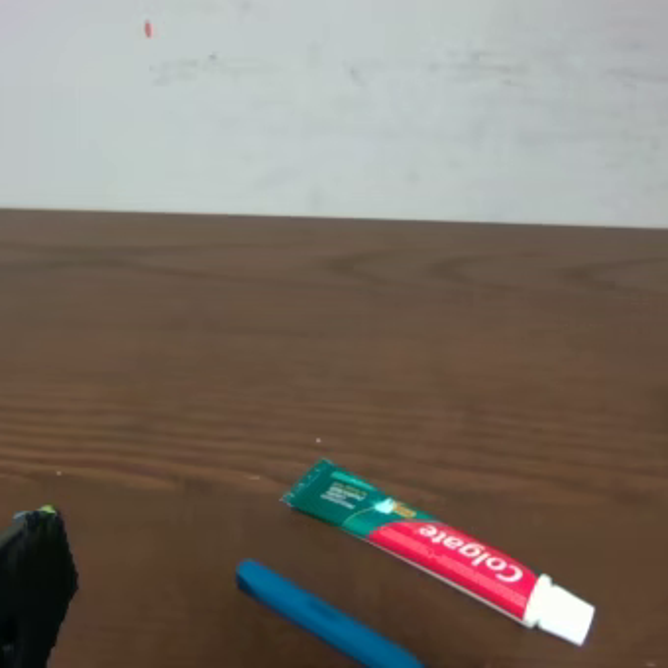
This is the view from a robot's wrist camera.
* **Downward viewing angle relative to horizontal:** 33 deg
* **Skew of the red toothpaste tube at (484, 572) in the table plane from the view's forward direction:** 51 deg
